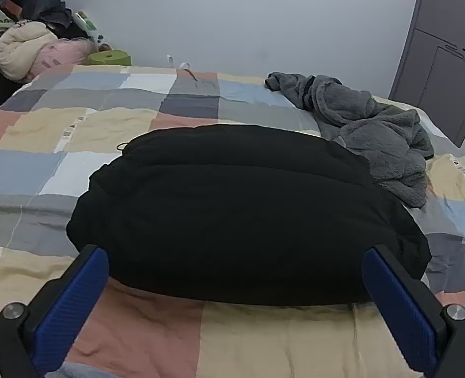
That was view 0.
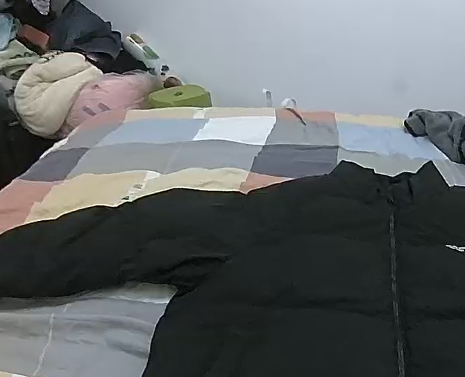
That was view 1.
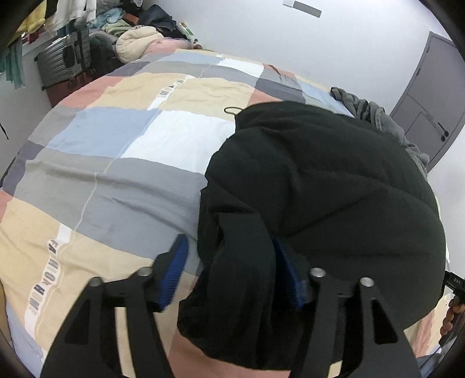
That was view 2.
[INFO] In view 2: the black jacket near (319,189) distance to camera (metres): 0.11
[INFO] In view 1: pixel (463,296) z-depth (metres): 0.48
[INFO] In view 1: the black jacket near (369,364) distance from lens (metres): 0.40
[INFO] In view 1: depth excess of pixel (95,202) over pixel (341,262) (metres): 0.26
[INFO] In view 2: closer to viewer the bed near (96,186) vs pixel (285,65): bed near (96,186)
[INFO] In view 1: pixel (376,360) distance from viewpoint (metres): 0.41
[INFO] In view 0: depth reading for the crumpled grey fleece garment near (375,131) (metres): 0.75
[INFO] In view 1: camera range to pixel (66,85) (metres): 1.81
